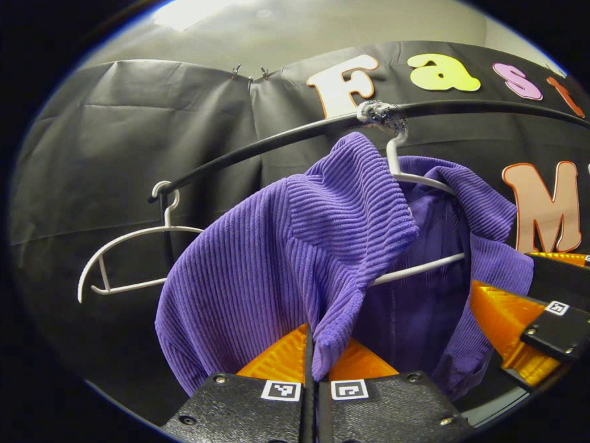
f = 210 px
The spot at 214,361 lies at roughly 3.9 inches from the camera.
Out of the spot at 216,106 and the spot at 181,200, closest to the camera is the spot at 181,200.
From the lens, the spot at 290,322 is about 4.6 inches away.
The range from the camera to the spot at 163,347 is 3.8 inches.
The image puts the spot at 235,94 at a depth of 27.9 inches.
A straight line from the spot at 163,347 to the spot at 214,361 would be 1.5 inches long.
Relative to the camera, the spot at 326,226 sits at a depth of 4.4 inches.
